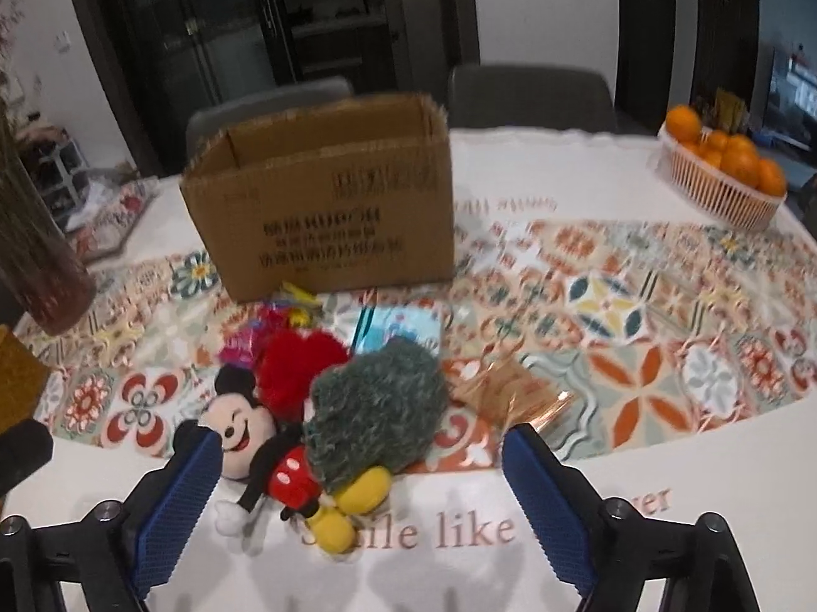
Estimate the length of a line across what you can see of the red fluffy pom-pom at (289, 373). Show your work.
True size ≈ 6.8 cm
Endpoints: (265, 405), (323, 331)
Size in the image = √((323 - 265)² + (405 - 331)²) = 94 px
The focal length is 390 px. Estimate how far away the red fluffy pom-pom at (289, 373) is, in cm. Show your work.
Depth = focal length × true size / size in the image = 390 × 6.8 / 94 = 28.2 cm
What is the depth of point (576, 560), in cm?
6.2
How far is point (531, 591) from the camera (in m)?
0.19
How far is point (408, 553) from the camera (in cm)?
22.0
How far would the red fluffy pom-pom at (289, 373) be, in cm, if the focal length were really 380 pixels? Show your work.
Depth = focal length × true size / size in the image = 380 × 6.8 / 94 = 27.5 cm
